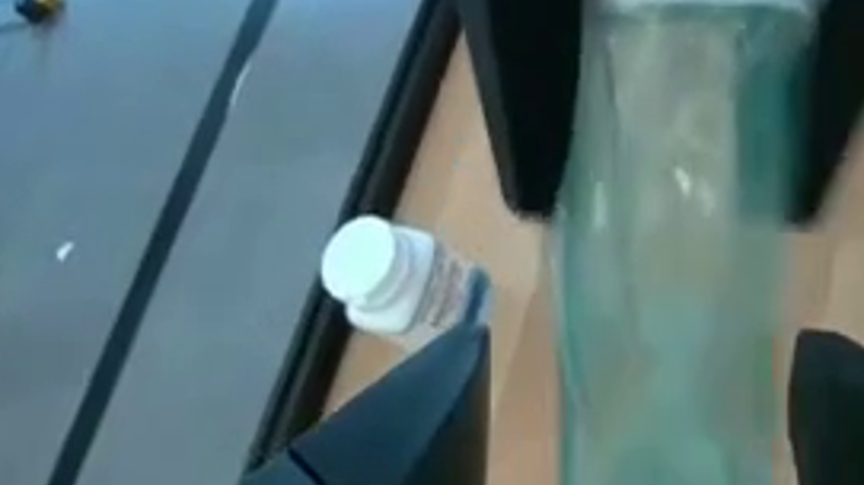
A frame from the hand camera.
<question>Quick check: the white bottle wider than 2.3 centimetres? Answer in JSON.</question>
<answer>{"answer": true}</answer>
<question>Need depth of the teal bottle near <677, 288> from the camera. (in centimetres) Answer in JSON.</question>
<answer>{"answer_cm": 10.1}</answer>
